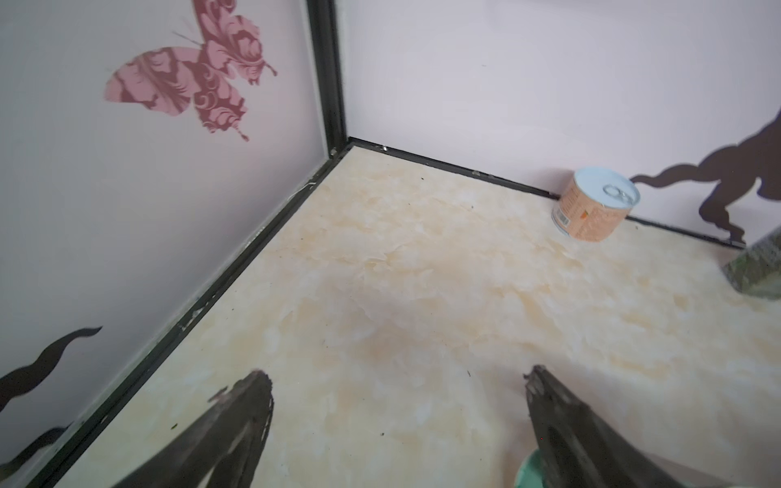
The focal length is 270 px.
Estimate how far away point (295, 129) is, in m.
0.420
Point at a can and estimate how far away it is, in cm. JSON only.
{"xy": [596, 206], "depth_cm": 32.7}
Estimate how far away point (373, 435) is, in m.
0.218
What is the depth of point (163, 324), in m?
0.303
